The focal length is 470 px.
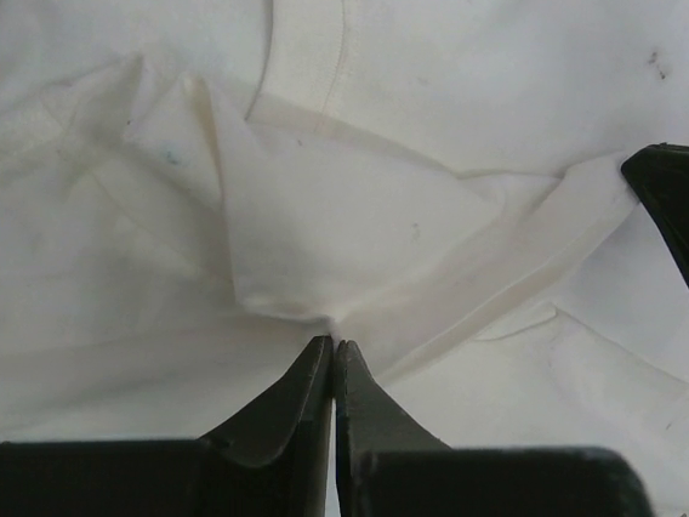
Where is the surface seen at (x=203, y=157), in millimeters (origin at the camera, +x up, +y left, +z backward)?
(28, 40, -134)

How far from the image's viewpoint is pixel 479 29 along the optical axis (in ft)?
0.549

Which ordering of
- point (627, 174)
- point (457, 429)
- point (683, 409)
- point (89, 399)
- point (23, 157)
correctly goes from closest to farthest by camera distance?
point (23, 157)
point (89, 399)
point (627, 174)
point (457, 429)
point (683, 409)

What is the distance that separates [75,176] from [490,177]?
0.145 m

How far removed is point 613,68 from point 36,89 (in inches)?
8.30

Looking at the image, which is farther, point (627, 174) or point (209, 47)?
point (627, 174)

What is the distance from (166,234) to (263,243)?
0.032 meters

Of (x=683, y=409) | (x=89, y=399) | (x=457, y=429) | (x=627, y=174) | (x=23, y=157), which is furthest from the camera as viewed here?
(x=683, y=409)

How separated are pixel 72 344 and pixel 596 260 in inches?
9.14

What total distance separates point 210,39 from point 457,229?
0.105m

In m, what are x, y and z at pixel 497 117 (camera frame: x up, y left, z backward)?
(0.055, -0.060, -0.183)

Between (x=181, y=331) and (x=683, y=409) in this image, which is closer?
(x=181, y=331)

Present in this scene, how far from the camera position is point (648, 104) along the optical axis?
0.213 metres

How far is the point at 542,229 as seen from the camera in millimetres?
188

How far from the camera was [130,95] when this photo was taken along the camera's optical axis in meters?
0.133

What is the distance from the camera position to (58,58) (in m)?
0.125

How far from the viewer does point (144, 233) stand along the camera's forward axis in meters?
0.147

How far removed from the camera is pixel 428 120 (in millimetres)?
172

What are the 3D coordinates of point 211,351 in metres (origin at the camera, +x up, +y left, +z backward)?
(-0.033, 0.047, -0.168)

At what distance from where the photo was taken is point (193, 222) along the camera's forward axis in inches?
5.85

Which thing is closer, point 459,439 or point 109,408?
point 109,408

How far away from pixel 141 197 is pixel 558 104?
6.44 inches

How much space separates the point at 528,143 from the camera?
193 mm
